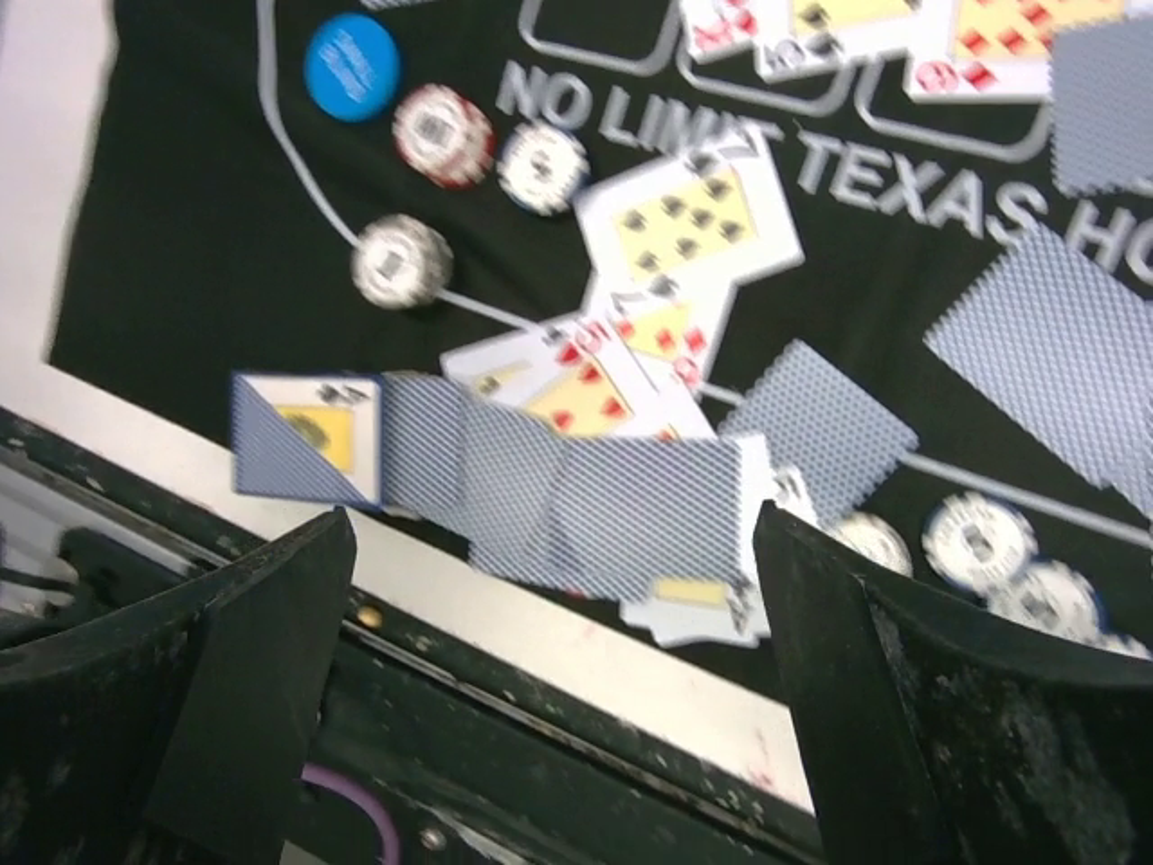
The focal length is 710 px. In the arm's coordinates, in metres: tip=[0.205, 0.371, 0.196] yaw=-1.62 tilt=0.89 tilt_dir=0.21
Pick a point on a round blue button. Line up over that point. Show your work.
Round blue button: at (350, 62)
Spot straight below the gripper: (686, 472)
Error right in the image ≈ -0.166 m
Error up in the image ≈ 0.205 m
Image right, in the arm's axes = (cos(yaw), sin(yaw)) = (cos(-1.62), sin(-1.62)) = (-0.049, -0.999)
Image up, in the arm's axes = (-sin(yaw), cos(yaw)) = (0.999, -0.049)
Move = error right × image right + error up × image up = -0.166 × (-0.049, -0.999) + 0.205 × (0.999, -0.049) = (0.213, 0.156) m
Target = tip + move = (0.205, 0.371) + (0.213, 0.156) = (0.418, 0.527) m
Distance to move = √(0.213² + 0.156²) = 0.264 m
Already lined up (within 0.02 m)? 0.264 ≥ 0.02, so no
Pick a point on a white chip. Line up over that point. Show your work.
White chip: at (979, 541)
Spot straight below the gripper: (686, 472)
Error right in the image ≈ 0.119 m
Error up in the image ≈ -0.027 m
Image right, in the arm's axes = (cos(yaw), sin(yaw)) = (cos(-1.62), sin(-1.62)) = (-0.049, -0.999)
Image up, in the arm's axes = (-sin(yaw), cos(yaw)) = (0.999, -0.049)
Move = error right × image right + error up × image up = 0.119 × (-0.049, -0.999) + (-0.027) × (0.999, -0.049) = (-0.033, -0.118) m
Target = tip + move = (0.205, 0.371) + (-0.033, -0.118) = (0.172, 0.253) m
Distance to move = √((-0.033)² + (-0.118)²) = 0.123 m
Already lined up (within 0.02 m)? 0.123 ≥ 0.02, so no
